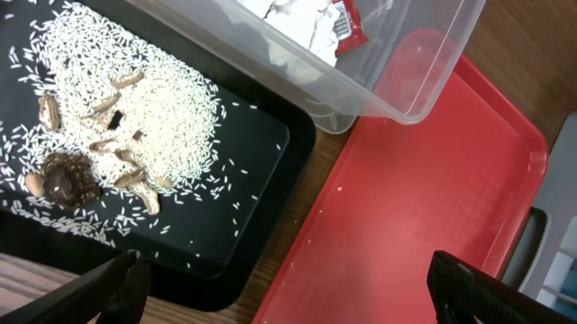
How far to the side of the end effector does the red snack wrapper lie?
Right 5.8 centimeters
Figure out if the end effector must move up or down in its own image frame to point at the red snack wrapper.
Up
